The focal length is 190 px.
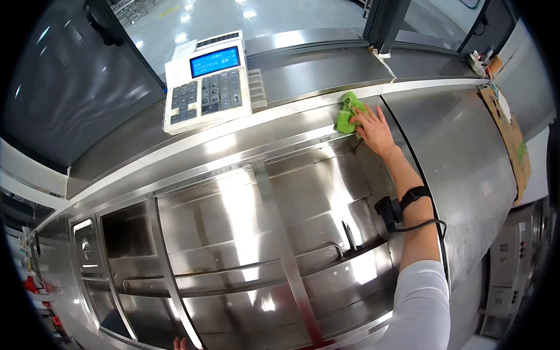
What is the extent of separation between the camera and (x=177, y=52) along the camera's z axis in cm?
35.9

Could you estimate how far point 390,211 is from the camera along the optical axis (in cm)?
28.7

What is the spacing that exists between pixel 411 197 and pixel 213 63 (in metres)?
0.489

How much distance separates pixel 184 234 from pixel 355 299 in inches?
29.57

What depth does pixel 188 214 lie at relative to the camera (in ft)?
2.404

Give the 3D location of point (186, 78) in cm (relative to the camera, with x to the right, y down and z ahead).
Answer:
(-21.5, -22.0, 34.2)

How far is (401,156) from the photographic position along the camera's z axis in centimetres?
34.6

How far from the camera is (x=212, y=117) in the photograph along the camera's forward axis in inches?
13.12

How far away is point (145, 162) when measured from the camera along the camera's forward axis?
435 mm

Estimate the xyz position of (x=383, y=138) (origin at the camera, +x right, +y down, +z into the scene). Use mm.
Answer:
(248, -86, 389)

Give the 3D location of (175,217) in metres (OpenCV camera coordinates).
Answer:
(-0.486, 0.201, 0.749)

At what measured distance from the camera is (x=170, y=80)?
337mm

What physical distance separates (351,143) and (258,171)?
35.5cm

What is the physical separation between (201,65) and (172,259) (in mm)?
878

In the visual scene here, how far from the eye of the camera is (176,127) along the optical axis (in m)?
0.327

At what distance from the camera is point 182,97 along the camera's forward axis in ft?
1.093
